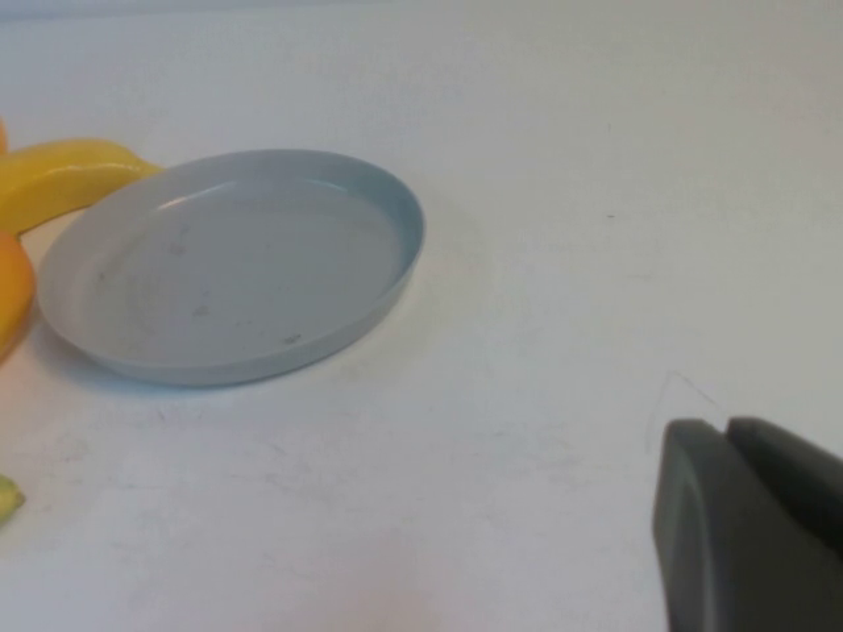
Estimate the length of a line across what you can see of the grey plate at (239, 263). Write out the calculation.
Real span ≈ 19.0 cm
Opposite edges: (37, 303), (423, 235)
Span in pixels = sqrt((423 - 37)^2 + (303 - 235)^2) = 392 px
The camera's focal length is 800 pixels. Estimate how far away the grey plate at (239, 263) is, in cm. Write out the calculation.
Depth = focal length * real span / span in pixels = 800 * 19.0 / 392 = 38.8 cm
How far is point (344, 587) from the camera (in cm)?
27.0
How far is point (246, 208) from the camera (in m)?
0.47
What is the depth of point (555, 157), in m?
0.50
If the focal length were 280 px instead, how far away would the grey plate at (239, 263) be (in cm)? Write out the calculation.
Depth = focal length * real span / span in pixels = 280 * 19.0 / 392 = 13.6 cm
